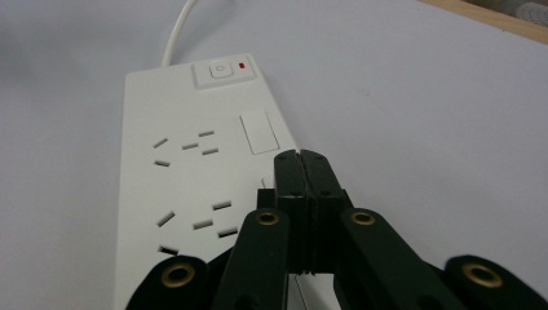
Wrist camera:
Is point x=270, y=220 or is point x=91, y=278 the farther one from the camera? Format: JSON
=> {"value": "point x=91, y=278"}
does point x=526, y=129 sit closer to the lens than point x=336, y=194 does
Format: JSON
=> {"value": false}
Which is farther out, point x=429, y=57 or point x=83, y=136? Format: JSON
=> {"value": "point x=429, y=57"}
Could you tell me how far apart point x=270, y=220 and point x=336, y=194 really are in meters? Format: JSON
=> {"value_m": 0.020}
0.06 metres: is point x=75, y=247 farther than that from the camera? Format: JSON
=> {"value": true}
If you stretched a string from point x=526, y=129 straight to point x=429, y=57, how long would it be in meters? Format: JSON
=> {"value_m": 0.091}
